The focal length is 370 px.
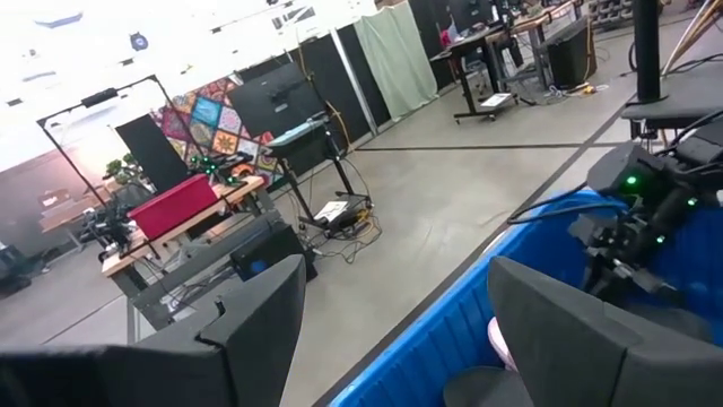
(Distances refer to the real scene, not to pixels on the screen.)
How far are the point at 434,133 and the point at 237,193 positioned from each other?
2.738 metres

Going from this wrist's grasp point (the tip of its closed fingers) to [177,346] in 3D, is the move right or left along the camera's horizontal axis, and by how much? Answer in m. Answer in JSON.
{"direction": "left", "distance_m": 0.040}

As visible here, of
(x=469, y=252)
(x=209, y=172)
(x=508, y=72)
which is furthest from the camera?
(x=508, y=72)

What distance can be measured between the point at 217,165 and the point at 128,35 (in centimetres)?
220.4

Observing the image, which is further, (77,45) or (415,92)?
(415,92)

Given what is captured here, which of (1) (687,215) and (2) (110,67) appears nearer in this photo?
(1) (687,215)

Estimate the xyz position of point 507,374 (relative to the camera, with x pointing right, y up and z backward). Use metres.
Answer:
(0.194, -0.227, -0.492)

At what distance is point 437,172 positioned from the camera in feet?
11.711

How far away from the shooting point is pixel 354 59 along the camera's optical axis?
5.345 meters

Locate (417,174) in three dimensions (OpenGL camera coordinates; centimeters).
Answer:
(53.4, 32.6, -371.7)

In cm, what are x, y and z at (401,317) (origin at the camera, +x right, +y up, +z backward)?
(20.9, -62.4, -207.1)

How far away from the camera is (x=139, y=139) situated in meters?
3.711

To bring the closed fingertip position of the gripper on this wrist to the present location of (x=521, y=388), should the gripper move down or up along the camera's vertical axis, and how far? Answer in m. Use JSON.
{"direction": "down", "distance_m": 0.209}

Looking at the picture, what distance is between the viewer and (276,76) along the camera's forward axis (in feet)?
9.938

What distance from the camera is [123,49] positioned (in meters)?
3.916

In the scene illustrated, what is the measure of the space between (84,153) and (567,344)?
4.854 m

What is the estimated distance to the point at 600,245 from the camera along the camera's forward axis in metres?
0.495

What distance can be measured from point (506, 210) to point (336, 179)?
2.282 meters

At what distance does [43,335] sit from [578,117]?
551.3 centimetres

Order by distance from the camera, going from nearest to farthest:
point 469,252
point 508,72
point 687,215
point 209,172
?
point 687,215 → point 469,252 → point 209,172 → point 508,72

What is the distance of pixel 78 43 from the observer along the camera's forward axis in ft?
12.144

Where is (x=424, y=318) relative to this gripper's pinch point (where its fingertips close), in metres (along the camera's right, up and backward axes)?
(0.075, -0.141, -0.415)

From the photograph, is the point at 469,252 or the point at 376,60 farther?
the point at 376,60

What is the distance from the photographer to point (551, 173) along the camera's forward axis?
2685 mm

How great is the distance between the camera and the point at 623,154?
0.469 meters

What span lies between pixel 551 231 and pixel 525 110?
3779 millimetres

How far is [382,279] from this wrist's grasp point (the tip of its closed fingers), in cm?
238.6
